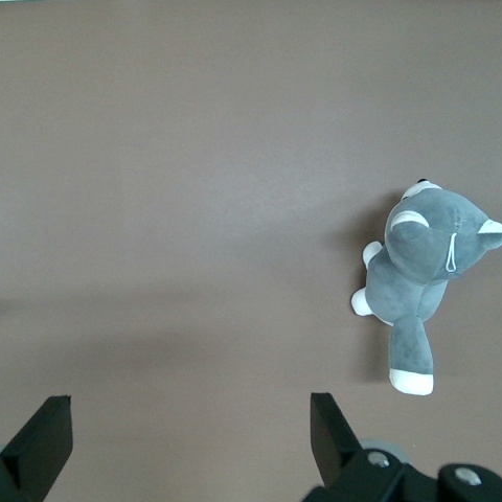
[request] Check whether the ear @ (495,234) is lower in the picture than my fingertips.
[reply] no
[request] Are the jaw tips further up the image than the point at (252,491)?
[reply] yes
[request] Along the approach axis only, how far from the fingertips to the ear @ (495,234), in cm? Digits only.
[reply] 30.0
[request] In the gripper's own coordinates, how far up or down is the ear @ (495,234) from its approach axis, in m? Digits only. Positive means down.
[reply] -0.045
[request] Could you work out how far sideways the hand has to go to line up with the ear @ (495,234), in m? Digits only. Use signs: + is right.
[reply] 0.332
